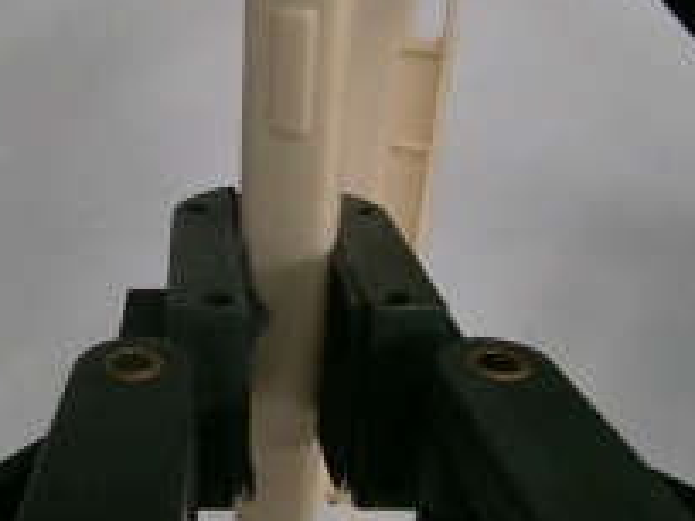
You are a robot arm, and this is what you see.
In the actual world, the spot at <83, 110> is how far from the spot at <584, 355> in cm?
22.4
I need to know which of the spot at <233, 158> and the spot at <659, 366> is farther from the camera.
spot at <659, 366>
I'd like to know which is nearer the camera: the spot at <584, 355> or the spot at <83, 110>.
spot at <83, 110>
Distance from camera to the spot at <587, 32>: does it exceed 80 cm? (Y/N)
N
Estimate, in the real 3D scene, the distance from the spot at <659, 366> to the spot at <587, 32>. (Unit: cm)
18.4
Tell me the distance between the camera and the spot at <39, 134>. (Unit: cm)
21.5
